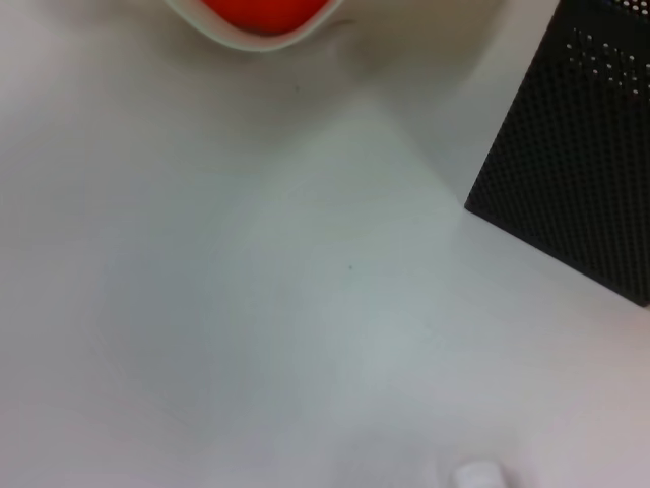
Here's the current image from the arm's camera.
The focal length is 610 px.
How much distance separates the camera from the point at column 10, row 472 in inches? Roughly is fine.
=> Approximately 8 inches
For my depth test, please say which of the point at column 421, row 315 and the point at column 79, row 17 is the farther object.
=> The point at column 79, row 17
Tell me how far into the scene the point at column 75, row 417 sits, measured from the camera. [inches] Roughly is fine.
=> Approximately 8 inches
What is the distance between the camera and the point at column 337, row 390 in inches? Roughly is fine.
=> Approximately 8 inches
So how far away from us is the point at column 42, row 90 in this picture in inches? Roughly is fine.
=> Approximately 10 inches
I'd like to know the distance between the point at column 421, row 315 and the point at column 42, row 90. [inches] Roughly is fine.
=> Approximately 7 inches
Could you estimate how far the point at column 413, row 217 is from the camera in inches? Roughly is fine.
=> Approximately 9 inches
